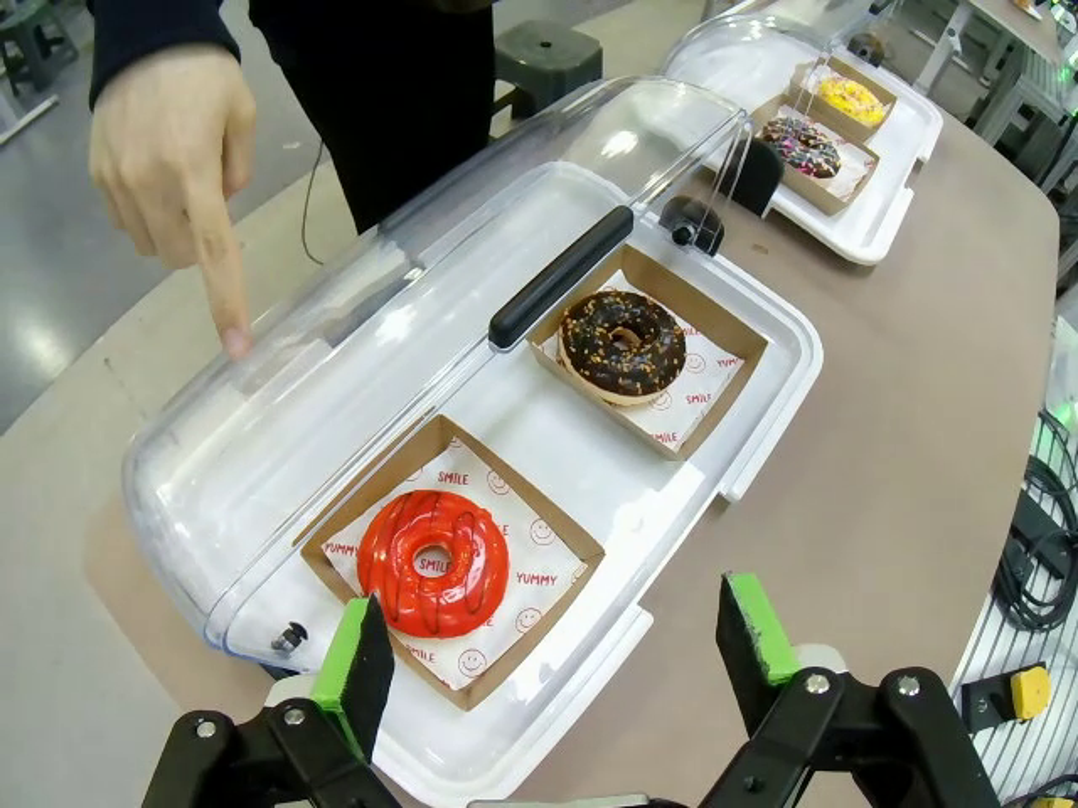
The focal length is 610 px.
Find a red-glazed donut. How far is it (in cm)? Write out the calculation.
Position in the image: (450, 605)
Edges: (357, 563), (507, 563)
Apparent size = 507 - 357 = 150 px
True size ≈ 9.2 cm
Distance = focal length * true size / apparent size = 610 * 9.2 / 150 = 37.4 cm
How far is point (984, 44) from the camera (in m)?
2.76
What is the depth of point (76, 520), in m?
1.18
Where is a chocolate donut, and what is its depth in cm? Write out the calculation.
Position in the image: (619, 340)
Edges: (575, 304), (669, 383)
Apparent size = sqrt((669 - 575)^2 + (383 - 304)^2) = 123 px
True size ≈ 9.1 cm
Distance = focal length * true size / apparent size = 610 * 9.1 / 123 = 45.1 cm
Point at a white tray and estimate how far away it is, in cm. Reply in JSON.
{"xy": [747, 74], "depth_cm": 65.8}
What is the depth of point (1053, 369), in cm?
70.3
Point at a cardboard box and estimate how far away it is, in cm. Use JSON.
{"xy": [645, 273], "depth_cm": 48.0}
